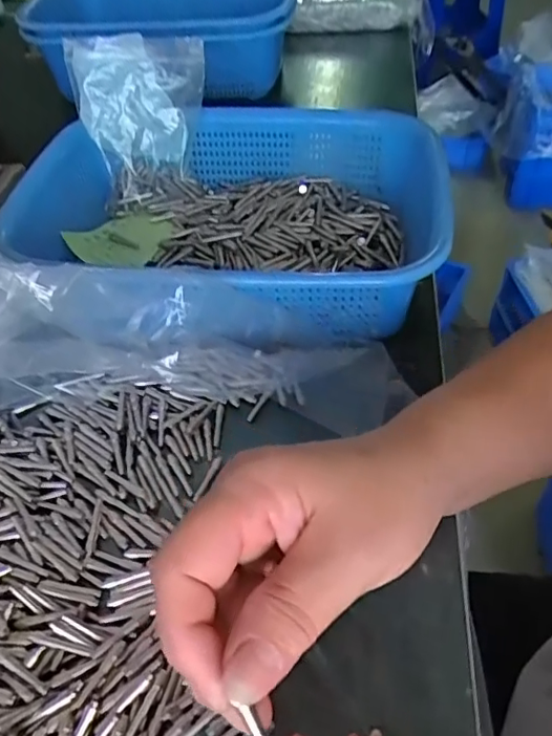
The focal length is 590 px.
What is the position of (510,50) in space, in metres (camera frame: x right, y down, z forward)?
(0.945, -1.279, 2.371)

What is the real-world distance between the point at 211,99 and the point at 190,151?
207 mm

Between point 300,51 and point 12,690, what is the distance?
83.0 cm

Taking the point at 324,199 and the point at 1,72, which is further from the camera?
the point at 1,72

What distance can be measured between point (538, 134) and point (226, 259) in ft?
5.067

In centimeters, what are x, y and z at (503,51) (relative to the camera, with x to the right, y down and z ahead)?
(93.4, -130.1, 241.9)

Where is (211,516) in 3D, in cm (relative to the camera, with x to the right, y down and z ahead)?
(-2.1, 4.8, 19.0)

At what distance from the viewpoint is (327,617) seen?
188 mm

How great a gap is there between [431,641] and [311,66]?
0.761 meters

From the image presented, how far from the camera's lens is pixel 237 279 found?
0.326 m

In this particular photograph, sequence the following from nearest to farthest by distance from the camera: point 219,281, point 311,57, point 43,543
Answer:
point 43,543, point 219,281, point 311,57

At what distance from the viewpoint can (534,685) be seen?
37.1 centimetres

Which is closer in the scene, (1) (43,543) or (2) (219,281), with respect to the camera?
(1) (43,543)

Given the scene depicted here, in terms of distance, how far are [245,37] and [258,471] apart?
53.6 centimetres

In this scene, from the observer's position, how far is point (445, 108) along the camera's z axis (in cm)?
228.8

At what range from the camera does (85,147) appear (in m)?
0.464

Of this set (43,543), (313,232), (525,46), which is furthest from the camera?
(525,46)

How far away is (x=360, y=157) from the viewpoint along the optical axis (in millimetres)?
473

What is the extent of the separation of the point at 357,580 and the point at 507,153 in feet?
6.497

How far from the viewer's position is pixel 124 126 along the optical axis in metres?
0.452

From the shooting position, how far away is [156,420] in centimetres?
34.8

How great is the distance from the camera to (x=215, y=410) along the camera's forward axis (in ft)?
1.152

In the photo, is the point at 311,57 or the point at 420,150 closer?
the point at 420,150
